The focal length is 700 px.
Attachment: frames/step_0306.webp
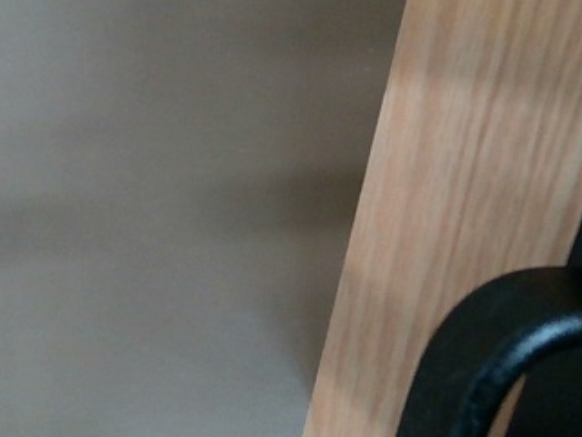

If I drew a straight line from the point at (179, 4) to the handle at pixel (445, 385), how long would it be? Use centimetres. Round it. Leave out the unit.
25

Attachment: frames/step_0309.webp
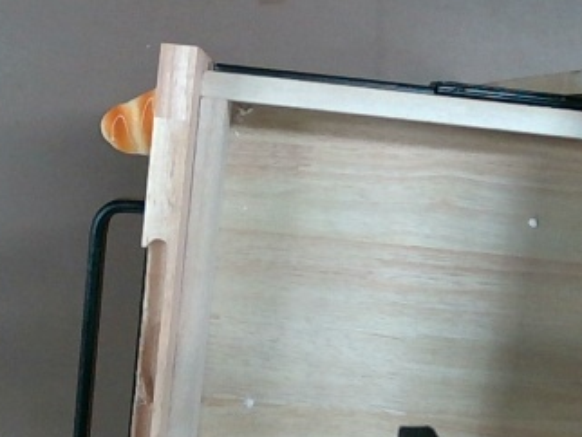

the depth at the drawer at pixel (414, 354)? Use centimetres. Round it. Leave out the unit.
43

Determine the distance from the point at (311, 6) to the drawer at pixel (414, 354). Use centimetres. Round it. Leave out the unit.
32

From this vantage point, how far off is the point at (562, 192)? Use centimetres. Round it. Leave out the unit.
42

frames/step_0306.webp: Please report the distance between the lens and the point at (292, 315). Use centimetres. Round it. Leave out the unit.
42

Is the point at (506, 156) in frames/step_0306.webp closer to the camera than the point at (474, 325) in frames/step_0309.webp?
yes

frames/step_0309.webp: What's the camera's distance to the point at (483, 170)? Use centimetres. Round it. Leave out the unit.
42

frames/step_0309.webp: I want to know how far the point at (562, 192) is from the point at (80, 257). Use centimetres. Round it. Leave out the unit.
41

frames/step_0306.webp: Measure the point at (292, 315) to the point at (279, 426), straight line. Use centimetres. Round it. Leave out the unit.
8

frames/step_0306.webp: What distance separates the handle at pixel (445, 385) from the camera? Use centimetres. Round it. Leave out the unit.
13

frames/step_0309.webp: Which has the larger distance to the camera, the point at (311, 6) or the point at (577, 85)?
point at (311, 6)

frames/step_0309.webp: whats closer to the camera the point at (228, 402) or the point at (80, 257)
point at (228, 402)

